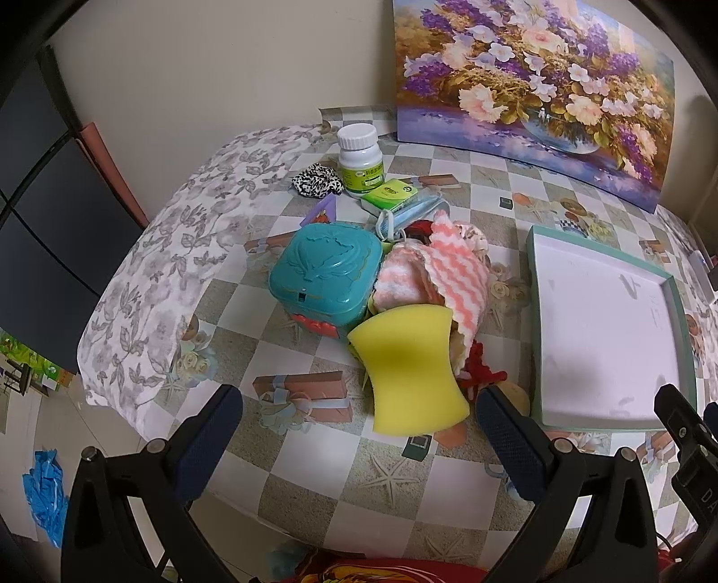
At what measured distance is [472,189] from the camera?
0.358 m

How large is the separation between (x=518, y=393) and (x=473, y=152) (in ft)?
1.381

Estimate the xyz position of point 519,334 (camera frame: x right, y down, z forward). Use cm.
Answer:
(16.5, 2.7, 24.5)

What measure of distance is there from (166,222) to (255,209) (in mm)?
236

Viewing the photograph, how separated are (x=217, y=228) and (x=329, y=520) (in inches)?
16.96

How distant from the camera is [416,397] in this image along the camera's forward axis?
0.627 feet

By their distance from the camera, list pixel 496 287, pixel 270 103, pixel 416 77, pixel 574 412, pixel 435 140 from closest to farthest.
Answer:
pixel 574 412 < pixel 496 287 < pixel 416 77 < pixel 435 140 < pixel 270 103

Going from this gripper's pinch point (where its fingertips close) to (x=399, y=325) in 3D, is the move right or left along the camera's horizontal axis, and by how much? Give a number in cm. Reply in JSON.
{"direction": "right", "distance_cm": 2.9}

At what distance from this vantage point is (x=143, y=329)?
0.316m

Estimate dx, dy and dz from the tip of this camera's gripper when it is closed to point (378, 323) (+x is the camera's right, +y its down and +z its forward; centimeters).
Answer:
(1.5, -2.4, 6.0)

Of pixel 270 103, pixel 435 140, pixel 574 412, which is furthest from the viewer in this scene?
pixel 270 103

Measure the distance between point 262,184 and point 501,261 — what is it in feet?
1.340

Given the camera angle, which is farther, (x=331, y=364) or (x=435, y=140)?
(x=435, y=140)

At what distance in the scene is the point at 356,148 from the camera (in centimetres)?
29.7

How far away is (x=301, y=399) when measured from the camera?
244mm

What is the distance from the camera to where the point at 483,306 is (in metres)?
0.206

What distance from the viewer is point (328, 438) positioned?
223 mm

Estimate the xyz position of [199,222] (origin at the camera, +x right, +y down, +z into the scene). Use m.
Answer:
(-0.282, -0.153, 0.417)

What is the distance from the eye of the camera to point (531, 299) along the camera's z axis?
0.261 metres

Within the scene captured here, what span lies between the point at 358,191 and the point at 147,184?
1232mm

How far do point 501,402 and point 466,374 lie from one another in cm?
13.4

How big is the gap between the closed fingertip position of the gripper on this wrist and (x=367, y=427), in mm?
117

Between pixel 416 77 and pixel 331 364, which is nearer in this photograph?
pixel 331 364

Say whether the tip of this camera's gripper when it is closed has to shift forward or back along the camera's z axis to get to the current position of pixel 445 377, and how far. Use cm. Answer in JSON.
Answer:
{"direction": "forward", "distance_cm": 5.8}

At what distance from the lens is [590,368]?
0.680ft

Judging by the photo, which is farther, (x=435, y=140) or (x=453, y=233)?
(x=435, y=140)

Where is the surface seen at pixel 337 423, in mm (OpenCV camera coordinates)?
(-18, 103, 229)
